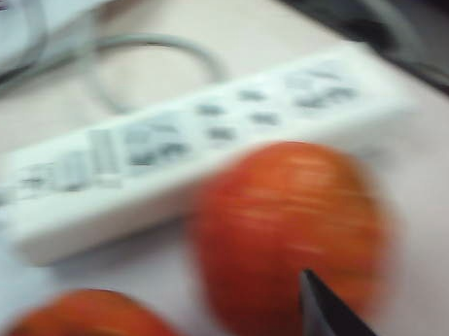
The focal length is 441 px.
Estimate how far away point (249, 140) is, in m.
0.211
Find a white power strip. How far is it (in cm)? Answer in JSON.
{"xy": [193, 144], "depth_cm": 21.4}
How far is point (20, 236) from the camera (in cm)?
19.6
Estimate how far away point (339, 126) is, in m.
0.210
